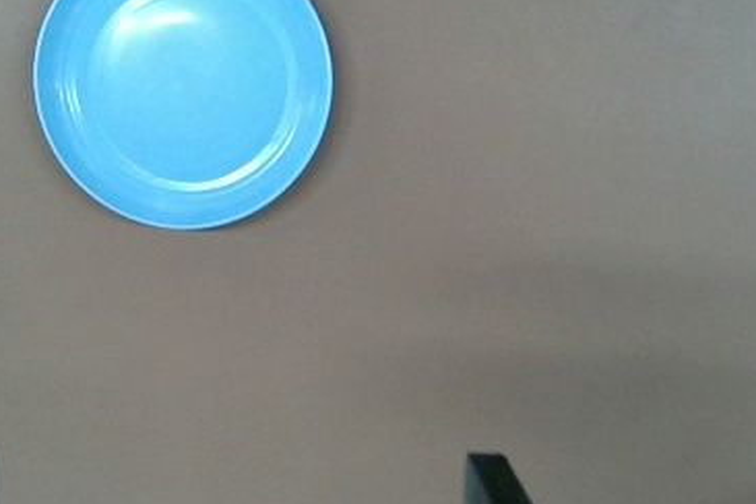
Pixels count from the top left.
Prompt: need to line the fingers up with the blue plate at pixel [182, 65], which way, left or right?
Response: Left

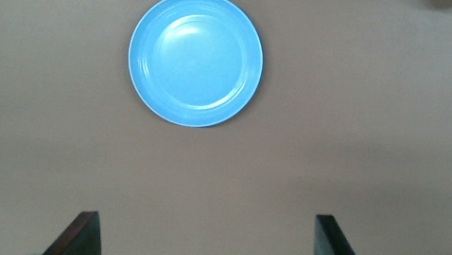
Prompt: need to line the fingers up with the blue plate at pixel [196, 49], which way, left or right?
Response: Left

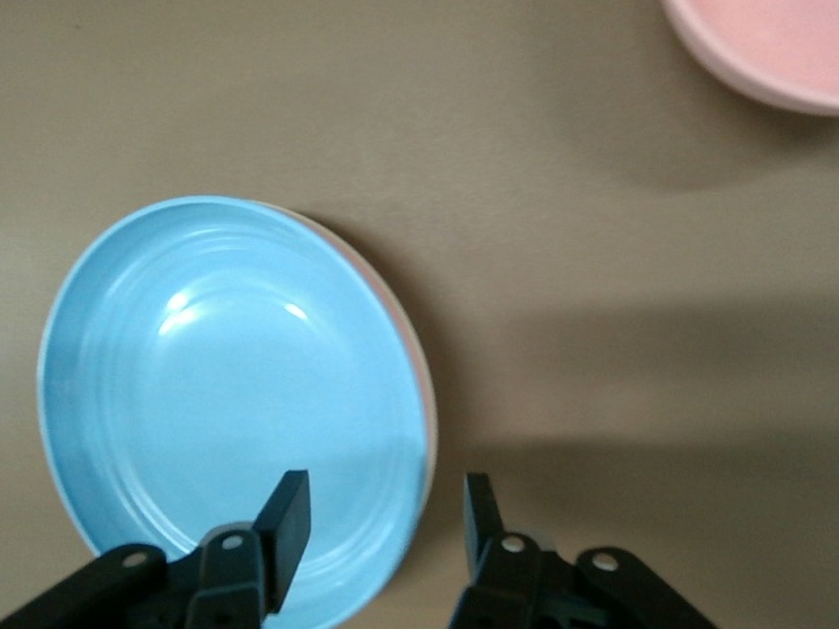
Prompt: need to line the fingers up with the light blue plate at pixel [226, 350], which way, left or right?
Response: Left

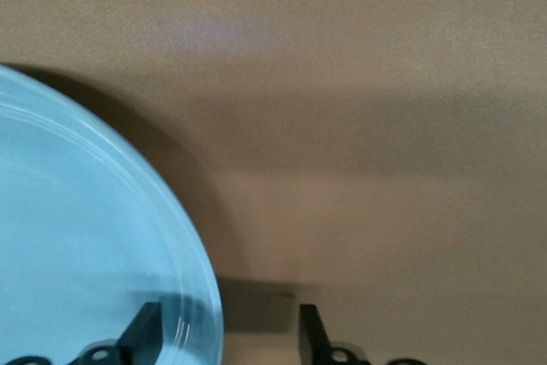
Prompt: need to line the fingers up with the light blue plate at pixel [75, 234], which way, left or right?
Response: Left

